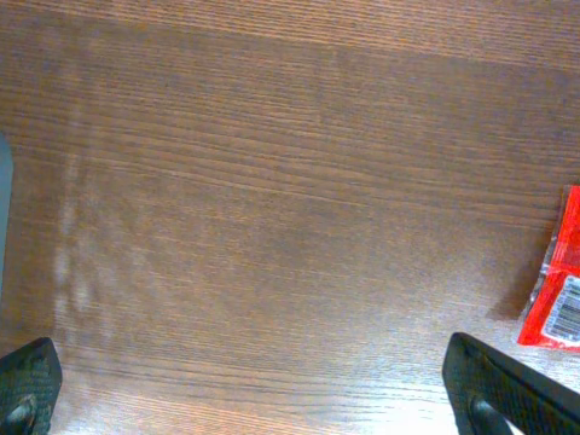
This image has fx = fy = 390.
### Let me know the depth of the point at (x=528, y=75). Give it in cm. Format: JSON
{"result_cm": 26.9}

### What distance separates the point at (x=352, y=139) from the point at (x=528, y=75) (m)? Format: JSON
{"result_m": 0.120}

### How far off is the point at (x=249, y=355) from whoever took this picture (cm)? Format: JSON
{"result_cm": 29.9}

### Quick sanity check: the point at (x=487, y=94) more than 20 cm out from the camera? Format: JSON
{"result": true}

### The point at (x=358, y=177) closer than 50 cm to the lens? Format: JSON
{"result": true}

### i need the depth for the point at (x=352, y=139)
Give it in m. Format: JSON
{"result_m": 0.274}

